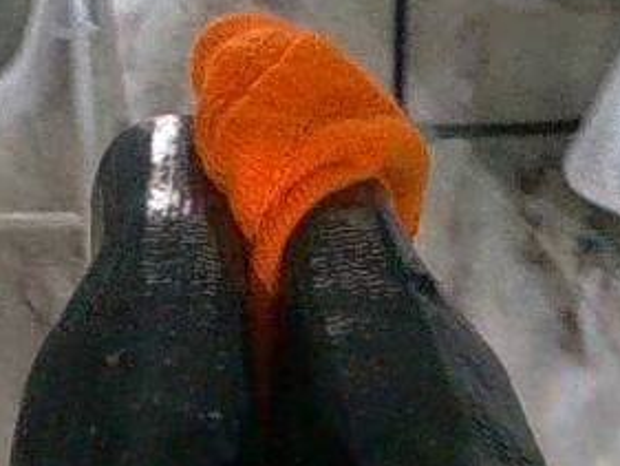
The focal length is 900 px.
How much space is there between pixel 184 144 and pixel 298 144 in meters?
0.012

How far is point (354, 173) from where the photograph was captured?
0.075m

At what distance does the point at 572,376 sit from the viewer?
3.291ft

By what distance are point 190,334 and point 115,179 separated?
21 mm

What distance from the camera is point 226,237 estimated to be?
0.072 m

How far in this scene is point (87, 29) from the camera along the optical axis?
0.828 metres

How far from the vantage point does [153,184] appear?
0.075 metres

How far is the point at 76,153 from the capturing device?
1.171m

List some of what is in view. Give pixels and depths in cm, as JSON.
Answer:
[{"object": "orange cloth", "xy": [301, 122], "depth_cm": 7.5}]

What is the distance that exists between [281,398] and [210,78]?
30mm

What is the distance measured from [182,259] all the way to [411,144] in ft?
0.075

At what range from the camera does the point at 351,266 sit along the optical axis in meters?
0.068

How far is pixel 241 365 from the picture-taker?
0.211 ft

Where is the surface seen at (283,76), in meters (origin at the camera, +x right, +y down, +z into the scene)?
(-0.002, -0.014, 0.078)

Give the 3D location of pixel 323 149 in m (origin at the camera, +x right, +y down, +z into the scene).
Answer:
(0.001, -0.007, 0.073)

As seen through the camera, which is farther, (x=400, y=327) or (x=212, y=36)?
(x=212, y=36)
